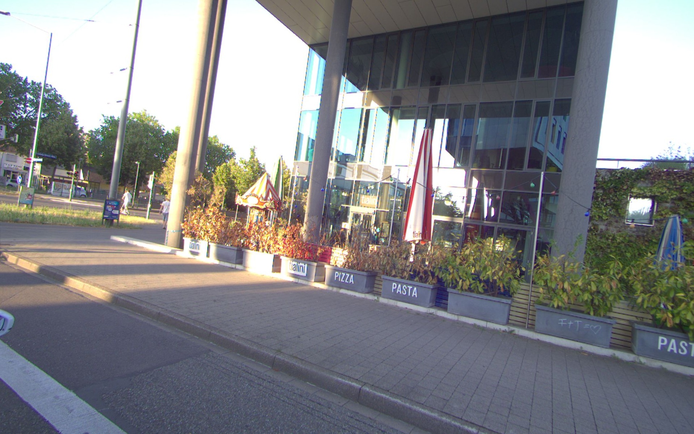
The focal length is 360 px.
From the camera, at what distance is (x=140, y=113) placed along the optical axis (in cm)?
6742

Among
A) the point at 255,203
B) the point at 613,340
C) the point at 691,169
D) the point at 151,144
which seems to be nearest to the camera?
the point at 613,340

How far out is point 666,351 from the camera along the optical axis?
15.8 ft

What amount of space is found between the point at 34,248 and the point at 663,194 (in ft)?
73.2

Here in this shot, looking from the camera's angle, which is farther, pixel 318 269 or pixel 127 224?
pixel 127 224

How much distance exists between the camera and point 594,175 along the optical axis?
729 centimetres

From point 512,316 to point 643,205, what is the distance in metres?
14.7

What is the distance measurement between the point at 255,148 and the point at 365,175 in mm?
17573

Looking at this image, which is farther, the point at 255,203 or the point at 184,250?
the point at 184,250

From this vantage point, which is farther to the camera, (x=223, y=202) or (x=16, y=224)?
(x=16, y=224)

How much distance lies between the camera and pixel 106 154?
56.9 metres

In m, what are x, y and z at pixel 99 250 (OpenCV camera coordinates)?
(-6.45, 0.59, 9.25)

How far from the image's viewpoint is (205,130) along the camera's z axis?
1361 cm

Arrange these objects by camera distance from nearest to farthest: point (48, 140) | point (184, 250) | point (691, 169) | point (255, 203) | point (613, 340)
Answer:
point (613, 340), point (255, 203), point (184, 250), point (691, 169), point (48, 140)

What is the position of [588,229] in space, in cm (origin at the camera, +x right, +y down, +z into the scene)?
(493, 6, 733)

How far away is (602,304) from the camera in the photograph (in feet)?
17.3

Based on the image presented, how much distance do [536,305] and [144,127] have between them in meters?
78.6

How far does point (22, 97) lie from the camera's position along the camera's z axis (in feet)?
169

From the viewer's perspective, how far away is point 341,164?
1784 centimetres

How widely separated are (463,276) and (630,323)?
2419 mm

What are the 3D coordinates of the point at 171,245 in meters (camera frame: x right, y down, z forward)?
(-5.67, 0.58, 11.43)

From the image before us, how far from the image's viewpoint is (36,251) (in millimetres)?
7895

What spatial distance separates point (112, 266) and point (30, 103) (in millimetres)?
64316
